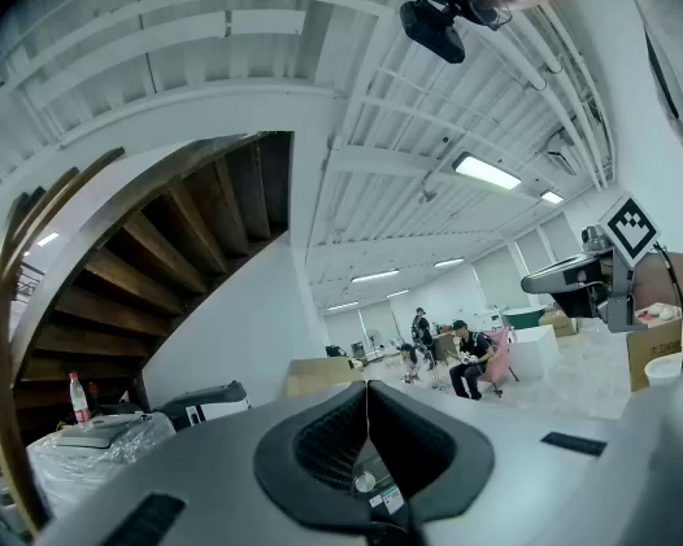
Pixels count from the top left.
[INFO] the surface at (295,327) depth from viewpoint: 1.93 m
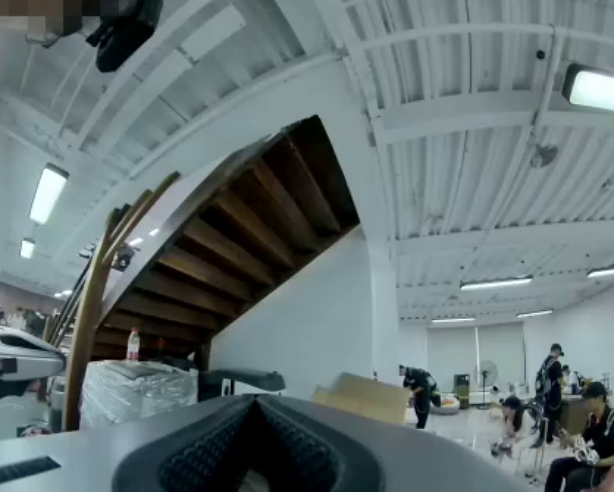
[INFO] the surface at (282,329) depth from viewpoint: 2.01 m
